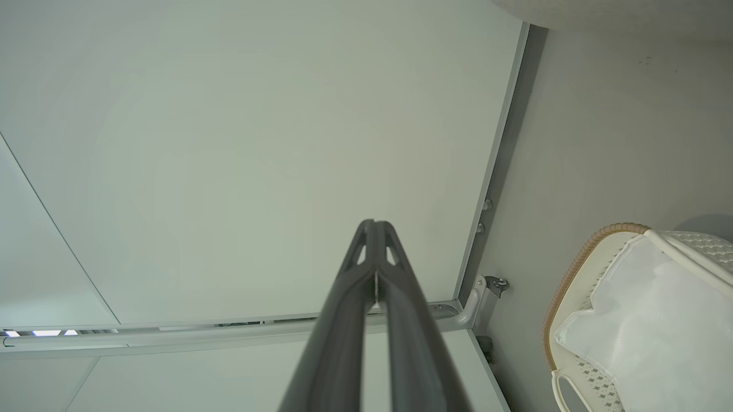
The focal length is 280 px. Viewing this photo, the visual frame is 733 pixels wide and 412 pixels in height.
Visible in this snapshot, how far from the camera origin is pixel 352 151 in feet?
2.28

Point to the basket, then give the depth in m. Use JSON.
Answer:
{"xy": [635, 320], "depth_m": 0.393}

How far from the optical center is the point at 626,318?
0.40 metres

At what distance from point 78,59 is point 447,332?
3.689ft

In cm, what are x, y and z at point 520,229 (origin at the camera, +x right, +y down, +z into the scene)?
(40.7, 6.6, 74.0)

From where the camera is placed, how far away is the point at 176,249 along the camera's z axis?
76.6cm

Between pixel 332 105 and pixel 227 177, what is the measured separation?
31.0 centimetres

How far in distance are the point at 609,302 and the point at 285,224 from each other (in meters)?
0.69

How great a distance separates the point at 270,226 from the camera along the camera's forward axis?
767 mm

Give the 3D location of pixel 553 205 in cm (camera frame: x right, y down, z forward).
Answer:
(41.8, 0.1, 62.4)

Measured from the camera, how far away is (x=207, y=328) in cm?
90.9

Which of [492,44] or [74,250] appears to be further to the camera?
[74,250]

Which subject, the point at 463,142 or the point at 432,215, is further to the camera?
the point at 432,215

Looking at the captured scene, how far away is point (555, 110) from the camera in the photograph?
1.997 feet

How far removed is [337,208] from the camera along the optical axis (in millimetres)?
769

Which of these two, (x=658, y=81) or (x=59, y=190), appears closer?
(x=658, y=81)

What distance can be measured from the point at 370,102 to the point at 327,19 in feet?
0.60

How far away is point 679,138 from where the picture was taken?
37.6 cm
